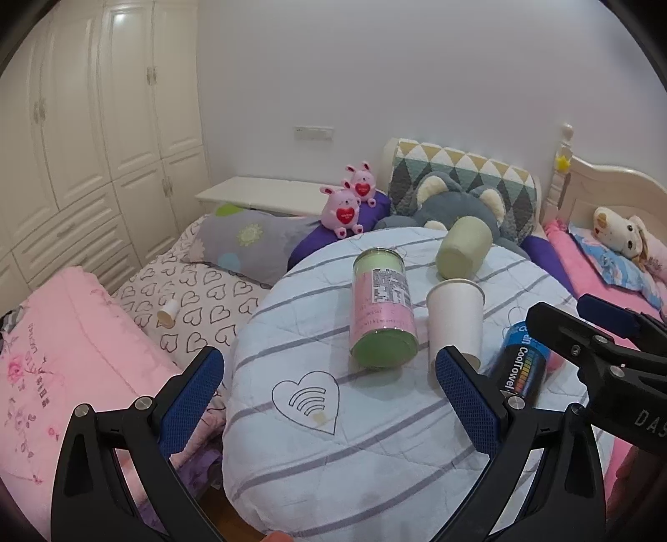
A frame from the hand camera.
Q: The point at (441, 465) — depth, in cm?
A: 15.9 centimeters
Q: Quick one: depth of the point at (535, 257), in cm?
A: 70.2 centimeters
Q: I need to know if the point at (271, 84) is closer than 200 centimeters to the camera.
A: yes
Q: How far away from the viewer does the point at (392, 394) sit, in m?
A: 0.223 meters
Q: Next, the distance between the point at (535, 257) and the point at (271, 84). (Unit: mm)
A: 1566 millimeters
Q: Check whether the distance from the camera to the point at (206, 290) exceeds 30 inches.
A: yes
